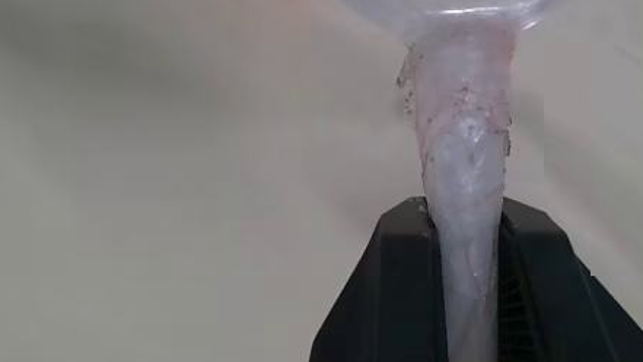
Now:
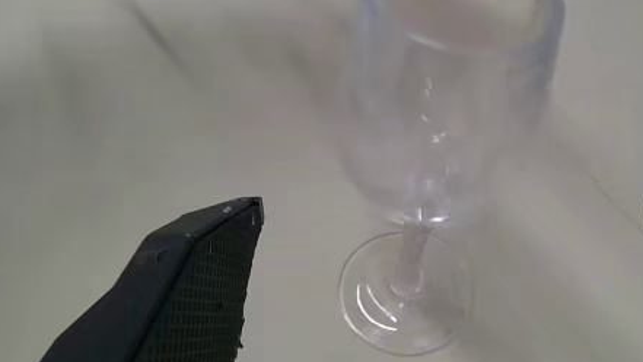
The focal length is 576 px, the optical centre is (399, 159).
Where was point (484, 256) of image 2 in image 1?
[557, 201]
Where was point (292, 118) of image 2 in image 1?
[241, 28]
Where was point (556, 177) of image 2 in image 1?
[622, 98]
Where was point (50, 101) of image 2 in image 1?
out of view
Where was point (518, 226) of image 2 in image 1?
[592, 160]
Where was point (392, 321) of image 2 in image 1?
hidden
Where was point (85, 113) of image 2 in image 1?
out of view
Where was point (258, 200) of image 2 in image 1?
on the gripper
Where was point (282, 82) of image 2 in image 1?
out of view
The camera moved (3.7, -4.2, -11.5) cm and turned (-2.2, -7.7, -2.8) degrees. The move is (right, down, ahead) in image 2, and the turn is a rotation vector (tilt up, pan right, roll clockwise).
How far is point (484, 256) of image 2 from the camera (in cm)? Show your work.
Match in image 1: (557, 201)
Lens distortion: small
Without the rotation = (557, 201) rotated by (2.2, 7.7, 2.8) degrees = (642, 190)
Disparity in x = 642 - 484 = 158 px
Pixels from centre = 642 - 399 = 243 px
Depth = (focal length · move right - pixels from centre · move ahead) / disparity = (576 · 3.7 - 243 · (-11.5)) / 158 = (2131.2 - (-2794.5)) / 158 = 4925.7 / 158 = 31.2 cm
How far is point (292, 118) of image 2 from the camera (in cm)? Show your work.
Match in image 1: (241, 28)
Lens distortion: small
Without the rotation = (241, 28) rotated by (2.2, 7.7, 2.8) degrees = (328, 3)
Disparity in y = 3 - 118 = -115 px
Pixels from centre = 3 - 159 = -156 px
Depth = (focal length · move down - pixels from centre · move ahead) / disparity = (576 · (-4.2) - (-156) · (-11.5)) / (-115) = (-2419.2 - 1794) / (-115) = -4213.2 / (-115) = 36.6 cm
